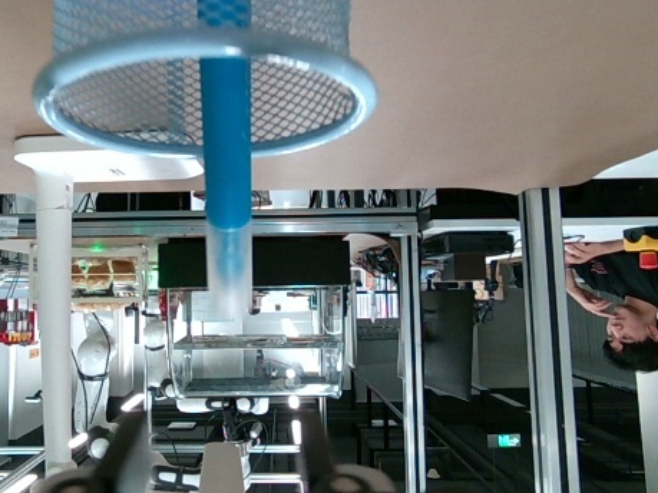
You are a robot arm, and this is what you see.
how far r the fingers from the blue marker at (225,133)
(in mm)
Approximately 89mm.
